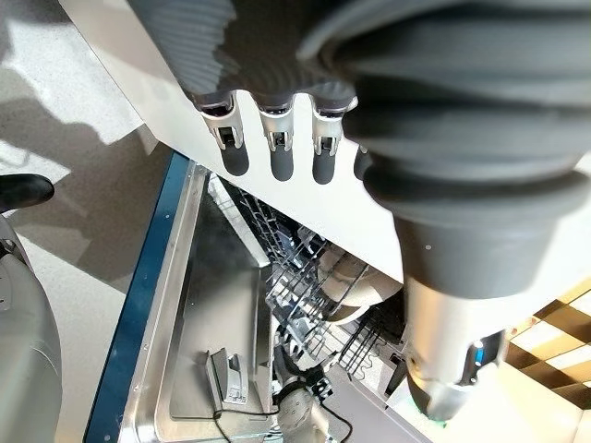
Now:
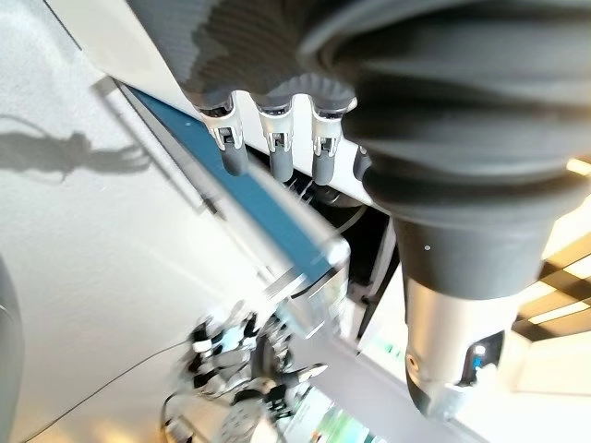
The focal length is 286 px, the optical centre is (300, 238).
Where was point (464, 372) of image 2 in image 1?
on the gripper
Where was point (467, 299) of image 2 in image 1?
on the gripper
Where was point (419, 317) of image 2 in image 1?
on the gripper
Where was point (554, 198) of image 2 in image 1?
on the gripper
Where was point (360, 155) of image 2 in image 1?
on the gripper
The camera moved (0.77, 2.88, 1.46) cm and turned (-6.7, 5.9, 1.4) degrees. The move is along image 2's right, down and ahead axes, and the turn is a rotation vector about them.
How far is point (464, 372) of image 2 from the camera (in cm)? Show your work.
In image 1: it moves with the camera, so can't triangulate
Depth by eye ≈ 8.4 cm
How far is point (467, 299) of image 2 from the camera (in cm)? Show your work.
In image 1: it moves with the camera, so can't triangulate
Depth by eye ≈ 7.1 cm
